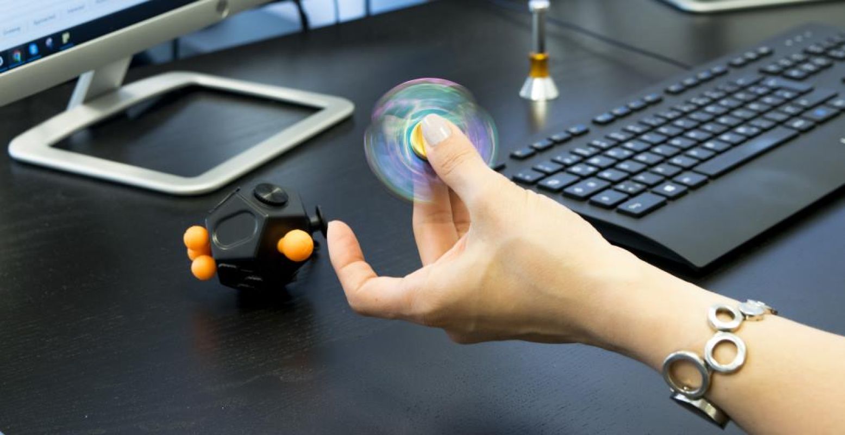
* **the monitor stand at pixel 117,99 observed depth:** 117 cm.
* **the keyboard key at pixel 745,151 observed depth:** 100 cm.
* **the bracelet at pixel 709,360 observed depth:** 74 cm.
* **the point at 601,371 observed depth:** 83 cm.
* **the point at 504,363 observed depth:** 84 cm.
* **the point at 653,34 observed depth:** 133 cm.
